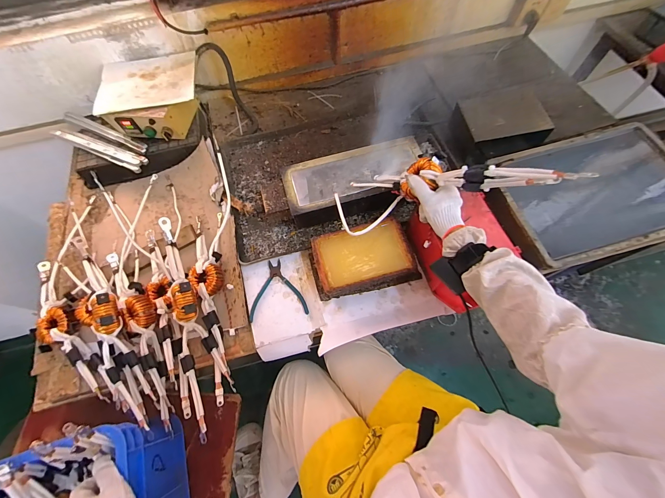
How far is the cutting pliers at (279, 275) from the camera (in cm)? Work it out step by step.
Edge pixels: (279, 259), (250, 323)
True size across the line of sight ≈ 16.1 cm
Size in the image = sqrt((279 - 250)^2 + (323 - 259)^2) = 70 px
Focal length ≈ 280 px
Depth = focal length * true size / size in the image = 280 * 16.1 / 70 = 64.4 cm
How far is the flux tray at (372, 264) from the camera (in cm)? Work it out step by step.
Edge pixels: (312, 273), (411, 248)
True size across the line of sight ≈ 22.8 cm
Size in the image = sqrt((411 - 312)^2 + (273 - 248)^2) = 102 px
Depth = focal length * true size / size in the image = 280 * 22.8 / 102 = 62.6 cm
